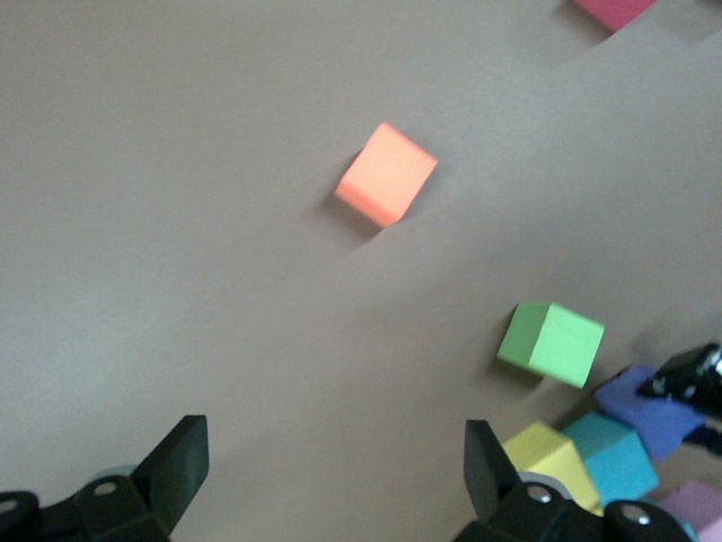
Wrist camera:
How far forward is the green block at <549, 341>, measured from the fingertips along where the gripper points, in centimetres? A rough figure will do.
23 centimetres.
Compute the left/right, up/down and forward/back components of the move to the light blue block at <613, 452>, in the hand frame. I need it in centimetres. A rough figure will do.
24 centimetres to the right, 12 centimetres down, 23 centimetres forward.
What lateral offset do the fingertips have to make up to be aligned with the purple block at <662, 422>, in centimetres? A rough figure will do.
30 centimetres to the right.
how far forward along the gripper's axis is the purple block at <662, 422> relative to the finger tips
I need it in centimetres. A rough figure will do.
25 centimetres.
Would a move to the left bring the gripper in line with the green block at <549, 341>?
No.
